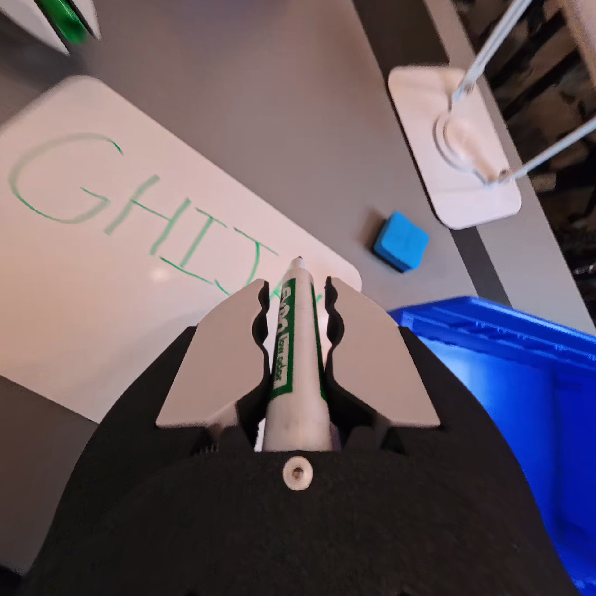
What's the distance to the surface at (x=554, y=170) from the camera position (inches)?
61.5 in

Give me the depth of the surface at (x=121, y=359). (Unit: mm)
195 mm

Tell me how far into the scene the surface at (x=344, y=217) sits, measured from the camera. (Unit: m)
0.277 m

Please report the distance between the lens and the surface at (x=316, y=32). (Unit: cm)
30.8 cm

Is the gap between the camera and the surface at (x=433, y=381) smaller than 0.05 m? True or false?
false

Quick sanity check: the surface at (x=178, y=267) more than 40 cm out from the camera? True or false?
false

